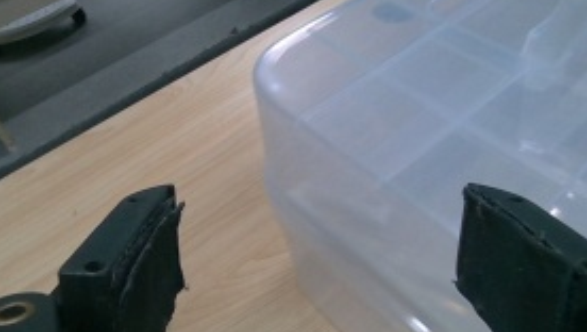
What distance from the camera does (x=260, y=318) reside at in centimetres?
31.1

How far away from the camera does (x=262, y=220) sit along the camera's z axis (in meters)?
0.37

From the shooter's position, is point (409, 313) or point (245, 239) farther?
point (245, 239)

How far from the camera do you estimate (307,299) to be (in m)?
0.32

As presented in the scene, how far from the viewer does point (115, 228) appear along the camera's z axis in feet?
0.25

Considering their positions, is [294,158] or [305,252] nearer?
[294,158]

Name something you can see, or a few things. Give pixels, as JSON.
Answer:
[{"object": "clear plastic storage box", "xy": [502, 135]}]

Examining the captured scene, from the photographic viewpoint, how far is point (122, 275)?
0.07 meters

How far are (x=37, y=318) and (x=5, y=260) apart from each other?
367 millimetres

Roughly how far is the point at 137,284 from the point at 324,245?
160 millimetres

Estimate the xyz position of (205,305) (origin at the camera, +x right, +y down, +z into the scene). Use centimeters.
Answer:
(-6.3, 9.9, 32.1)

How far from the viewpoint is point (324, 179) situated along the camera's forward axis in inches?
8.46

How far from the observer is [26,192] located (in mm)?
411

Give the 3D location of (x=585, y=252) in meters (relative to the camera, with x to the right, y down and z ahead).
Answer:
(0.046, 0.014, 0.073)

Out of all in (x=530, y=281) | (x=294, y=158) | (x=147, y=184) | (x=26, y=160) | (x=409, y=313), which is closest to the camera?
(x=530, y=281)

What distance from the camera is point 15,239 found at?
37.6 cm

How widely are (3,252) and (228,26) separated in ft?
4.64

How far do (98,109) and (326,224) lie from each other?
138.1 cm
